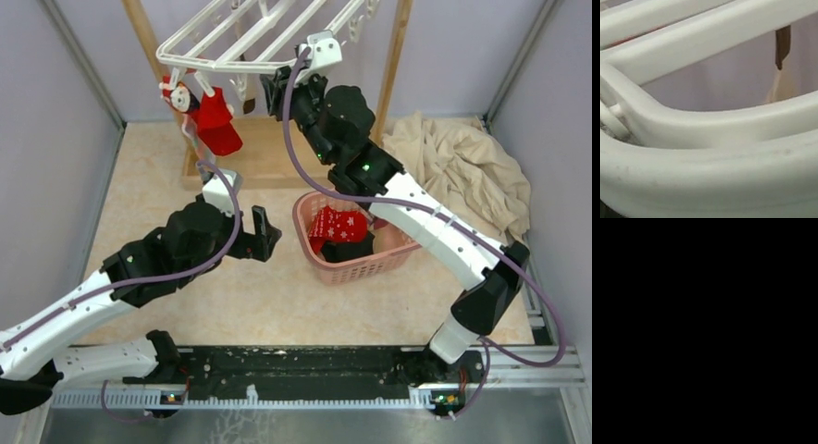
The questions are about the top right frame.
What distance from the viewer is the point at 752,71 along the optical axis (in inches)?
27.35

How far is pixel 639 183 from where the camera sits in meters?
0.077

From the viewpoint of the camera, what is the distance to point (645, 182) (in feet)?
0.249

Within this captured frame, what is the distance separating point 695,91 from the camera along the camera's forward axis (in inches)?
31.25

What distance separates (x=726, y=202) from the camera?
7.2cm

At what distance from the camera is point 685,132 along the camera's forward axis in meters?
0.089

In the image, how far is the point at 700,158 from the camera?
73 mm

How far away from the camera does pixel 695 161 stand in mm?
73

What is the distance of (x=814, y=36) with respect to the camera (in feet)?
1.946
